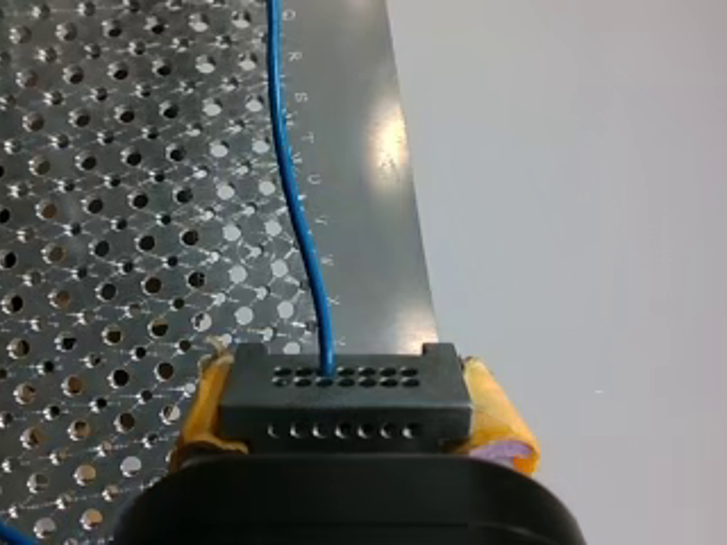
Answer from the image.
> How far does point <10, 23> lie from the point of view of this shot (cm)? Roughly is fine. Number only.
31
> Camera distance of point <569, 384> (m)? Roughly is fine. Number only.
0.36
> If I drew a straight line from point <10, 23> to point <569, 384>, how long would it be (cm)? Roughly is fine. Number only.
32
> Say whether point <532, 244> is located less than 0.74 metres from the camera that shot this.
Yes.
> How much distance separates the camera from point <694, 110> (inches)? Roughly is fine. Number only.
15
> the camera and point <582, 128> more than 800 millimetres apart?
No.
